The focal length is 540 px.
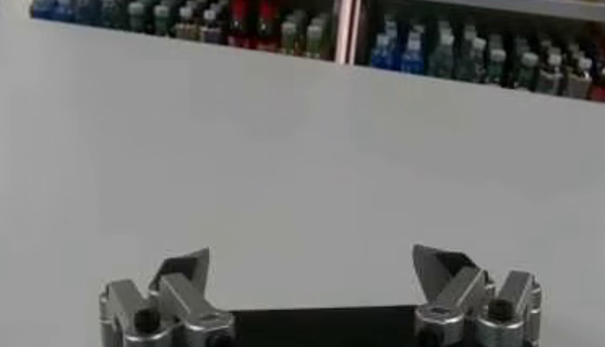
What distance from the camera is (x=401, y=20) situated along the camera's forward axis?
1565mm

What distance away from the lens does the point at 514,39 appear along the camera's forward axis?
1.504 m

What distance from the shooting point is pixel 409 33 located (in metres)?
1.479

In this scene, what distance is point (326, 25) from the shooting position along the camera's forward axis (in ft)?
4.849

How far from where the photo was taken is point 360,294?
0.330 metres

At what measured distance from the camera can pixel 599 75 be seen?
136.1cm

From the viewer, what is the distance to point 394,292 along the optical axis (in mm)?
333

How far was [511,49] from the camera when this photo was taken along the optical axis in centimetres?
149.7

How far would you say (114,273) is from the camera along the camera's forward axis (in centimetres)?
33.6
